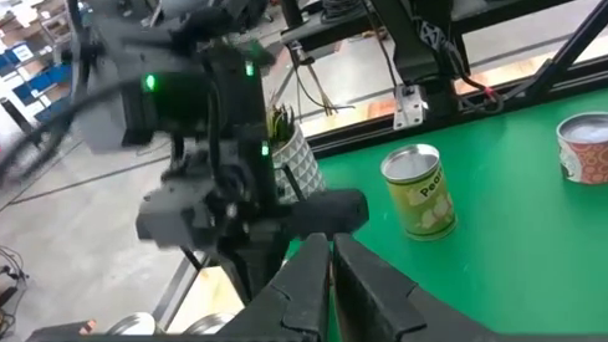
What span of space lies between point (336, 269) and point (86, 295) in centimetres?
282.7

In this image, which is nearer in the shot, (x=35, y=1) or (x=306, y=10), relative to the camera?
(x=306, y=10)

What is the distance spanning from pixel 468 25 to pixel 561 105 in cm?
42.6

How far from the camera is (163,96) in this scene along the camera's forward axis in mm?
240

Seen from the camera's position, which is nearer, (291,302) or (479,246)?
(291,302)

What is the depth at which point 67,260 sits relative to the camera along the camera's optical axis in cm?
294.9

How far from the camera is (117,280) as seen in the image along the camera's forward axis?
96.67 inches

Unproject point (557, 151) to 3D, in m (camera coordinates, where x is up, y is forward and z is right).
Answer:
(0.026, 0.546, 0.340)

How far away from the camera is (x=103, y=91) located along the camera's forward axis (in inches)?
8.65

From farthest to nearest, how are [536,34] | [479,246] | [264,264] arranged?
[536,34]
[479,246]
[264,264]

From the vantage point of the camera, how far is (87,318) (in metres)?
2.24

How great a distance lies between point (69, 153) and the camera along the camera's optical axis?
535.9 centimetres

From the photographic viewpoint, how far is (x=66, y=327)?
2223 mm

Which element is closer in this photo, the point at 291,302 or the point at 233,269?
the point at 291,302

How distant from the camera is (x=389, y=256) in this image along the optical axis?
0.51m

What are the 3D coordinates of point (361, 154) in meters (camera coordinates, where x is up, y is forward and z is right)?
(0.029, 0.741, 0.104)

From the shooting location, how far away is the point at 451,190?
565mm

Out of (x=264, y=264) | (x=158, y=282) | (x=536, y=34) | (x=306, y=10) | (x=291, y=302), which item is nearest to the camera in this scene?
(x=291, y=302)

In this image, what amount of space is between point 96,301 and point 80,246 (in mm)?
865

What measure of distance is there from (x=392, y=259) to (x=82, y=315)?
238.2 centimetres

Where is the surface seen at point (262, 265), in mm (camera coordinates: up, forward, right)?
(-70, 297, -31)

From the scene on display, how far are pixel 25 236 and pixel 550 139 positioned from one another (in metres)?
4.35

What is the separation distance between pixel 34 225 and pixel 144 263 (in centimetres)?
210.2
